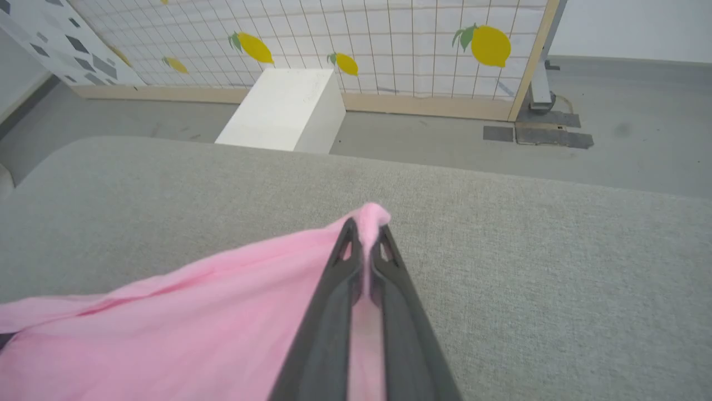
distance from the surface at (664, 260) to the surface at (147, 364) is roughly 34.9 cm
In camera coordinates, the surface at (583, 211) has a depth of 20.7 cm.
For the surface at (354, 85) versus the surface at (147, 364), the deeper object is the surface at (354, 85).
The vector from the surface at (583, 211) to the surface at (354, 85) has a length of 65.2 cm.
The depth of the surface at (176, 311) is 18.1 cm.
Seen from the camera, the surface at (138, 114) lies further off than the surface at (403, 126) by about 28.9 cm.
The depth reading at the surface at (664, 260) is 17.5 cm.
